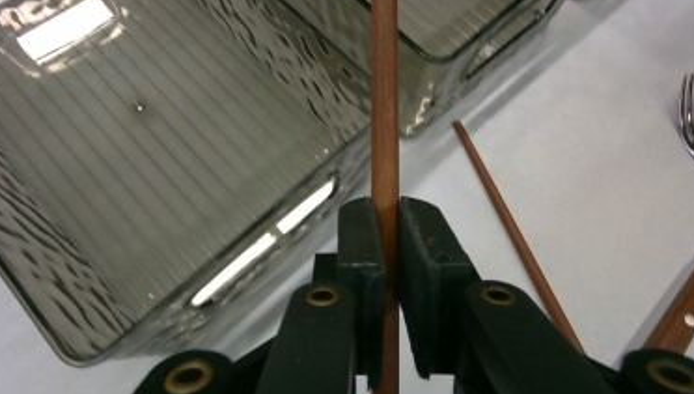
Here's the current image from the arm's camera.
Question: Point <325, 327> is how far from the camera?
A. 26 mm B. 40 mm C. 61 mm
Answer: C. 61 mm

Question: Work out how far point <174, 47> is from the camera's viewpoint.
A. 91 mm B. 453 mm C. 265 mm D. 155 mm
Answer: C. 265 mm

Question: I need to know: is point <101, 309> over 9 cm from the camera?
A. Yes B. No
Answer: A. Yes

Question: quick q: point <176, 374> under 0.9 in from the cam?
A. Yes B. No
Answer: B. No

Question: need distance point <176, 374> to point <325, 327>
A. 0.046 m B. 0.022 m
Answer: B. 0.022 m

